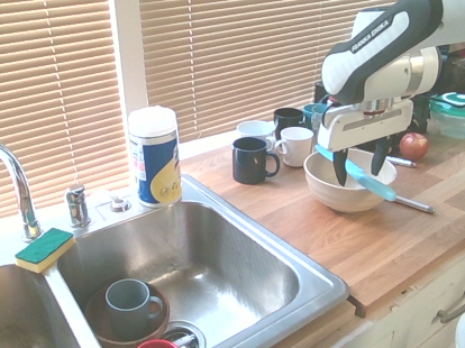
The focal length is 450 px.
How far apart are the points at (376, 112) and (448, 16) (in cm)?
33.6
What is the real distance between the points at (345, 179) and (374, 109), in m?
0.162
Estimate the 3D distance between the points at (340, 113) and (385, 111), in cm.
10.1
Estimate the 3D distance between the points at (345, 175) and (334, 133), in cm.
11.8
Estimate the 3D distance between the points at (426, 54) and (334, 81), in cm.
14.1
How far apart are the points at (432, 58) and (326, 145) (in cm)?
23.1
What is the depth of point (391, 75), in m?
0.671
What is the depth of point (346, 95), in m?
0.681
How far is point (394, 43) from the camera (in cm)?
56.2
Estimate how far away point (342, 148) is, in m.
0.846
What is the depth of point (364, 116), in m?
0.824
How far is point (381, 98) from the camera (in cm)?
69.8
